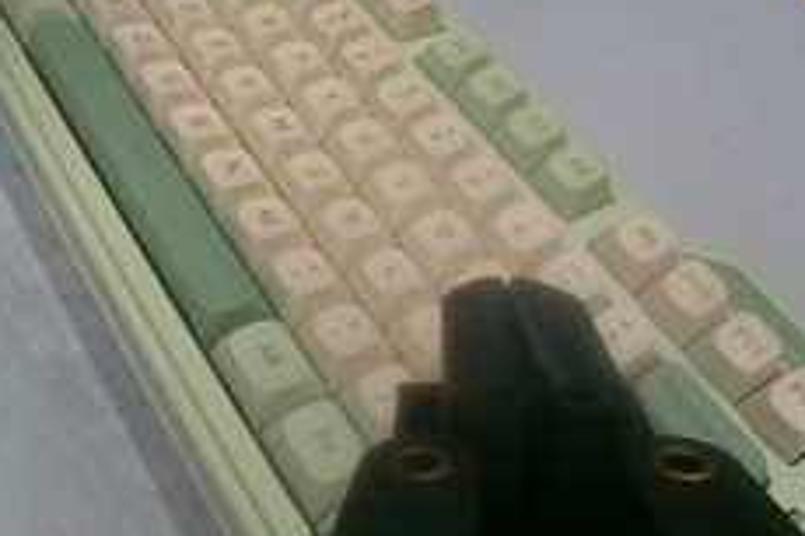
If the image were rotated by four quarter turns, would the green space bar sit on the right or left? Left.
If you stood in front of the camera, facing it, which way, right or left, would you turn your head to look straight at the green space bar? Right.
